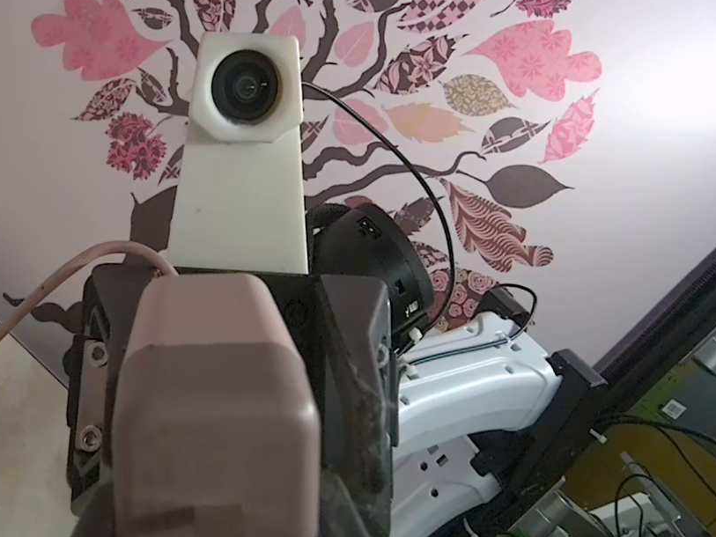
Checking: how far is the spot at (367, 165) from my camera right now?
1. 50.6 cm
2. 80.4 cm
2

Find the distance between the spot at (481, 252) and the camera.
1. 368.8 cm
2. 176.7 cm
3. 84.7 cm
3

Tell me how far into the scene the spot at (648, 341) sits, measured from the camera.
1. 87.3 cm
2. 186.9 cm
1

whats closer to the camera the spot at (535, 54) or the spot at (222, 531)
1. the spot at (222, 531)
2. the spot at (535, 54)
1

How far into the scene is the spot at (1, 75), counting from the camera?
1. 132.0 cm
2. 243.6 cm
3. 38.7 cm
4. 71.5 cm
4

